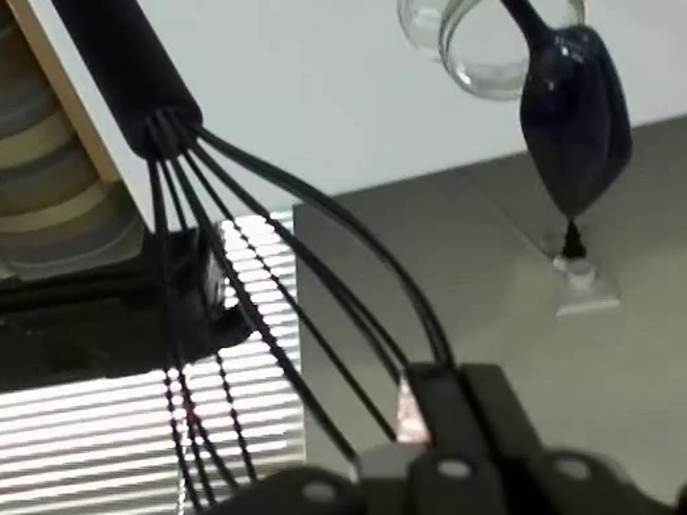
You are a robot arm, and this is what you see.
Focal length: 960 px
[request] Work out how far the black spoon @ [574, 118] is from the camera's viewpoint.
[reply] 0.386 m
[request] Which one is closer up, the spot at [300, 414] or the spot at [585, 507]?
[reply] The spot at [585, 507]
[request] Would the spot at [394, 125] be farther from the viewpoint than the spot at [137, 271]?
[reply] No
[request] What distance is the spot at [583, 317] from the camera at?
[reply] 1.122 m
[request] Where along the depth axis is the spot at [453, 330], counting from the camera?
[reply] 1.144 m
